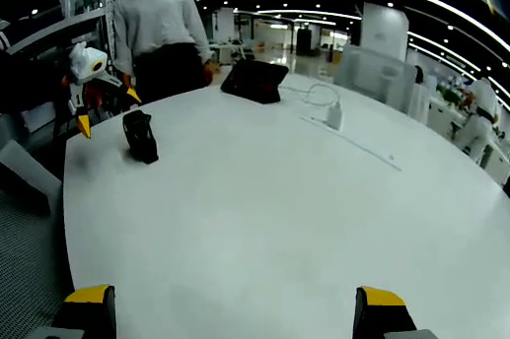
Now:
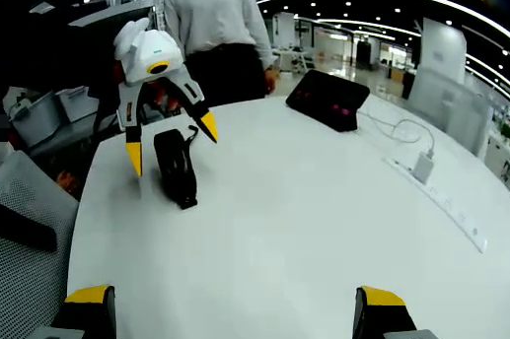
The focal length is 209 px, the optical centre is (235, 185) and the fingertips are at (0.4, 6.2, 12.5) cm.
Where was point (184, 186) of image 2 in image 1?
[147, 151]
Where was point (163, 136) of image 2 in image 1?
[130, 116]
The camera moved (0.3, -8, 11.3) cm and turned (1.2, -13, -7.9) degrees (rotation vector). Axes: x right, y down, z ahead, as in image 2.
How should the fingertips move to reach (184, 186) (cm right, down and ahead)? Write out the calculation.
Same point in image 1: (147, 151)
Lens distortion: too large to triangulate
Depth by eye ~ 29.2 cm
Right of the camera = (x - centre x) * depth / focal length = (184 - 235) * 29.2 / 209 = -7.1 cm
Down from the camera = (y - centre y) * depth / focal length = (186 - 185) * 29.2 / 209 = 0.1 cm
From the fingertips = (right, down, depth) - fingertips = (-7.1, 0.1, 29.2) - (0.4, 6.2, 12.5) = (-7.5, -6.1, 16.7) cm
Between the fingers? no
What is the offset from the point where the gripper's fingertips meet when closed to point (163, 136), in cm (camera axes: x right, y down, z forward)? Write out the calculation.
Same point in image 1: (130, 116)
Lens distortion: too large to triangulate
Depth by eye ~ 29.9 cm
Right of the camera ~ -11.0 cm
Down from the camera ~ -7.5 cm
From the fingertips = (right, down, depth) - fingertips = (-11.0, -7.5, 29.9) - (0.4, 6.2, 12.5) = (-11.4, -13.7, 17.4) cm
Between the fingers? no
